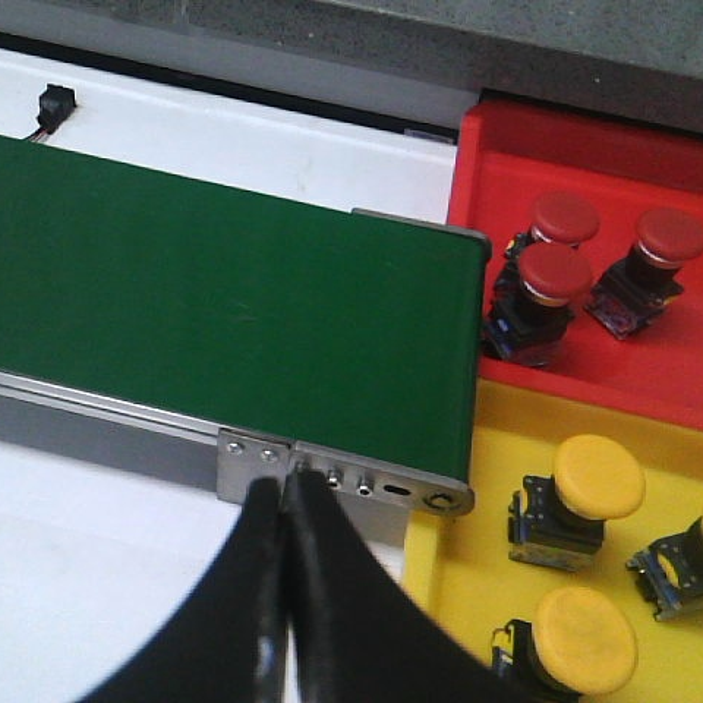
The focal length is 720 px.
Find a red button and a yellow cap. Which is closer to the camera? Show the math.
Red button: pixel (567, 218), depth ≈ 39.7 cm
Yellow cap: pixel (583, 636), depth ≈ 26.3 cm
Depths: 26.3 < 39.7
Answer: yellow cap
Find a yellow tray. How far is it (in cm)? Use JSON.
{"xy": [697, 658], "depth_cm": 33.4}
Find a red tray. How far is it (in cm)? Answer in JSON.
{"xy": [684, 372], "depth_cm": 43.3}
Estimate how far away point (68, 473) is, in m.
0.371
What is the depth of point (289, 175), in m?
0.527
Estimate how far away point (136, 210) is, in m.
0.388
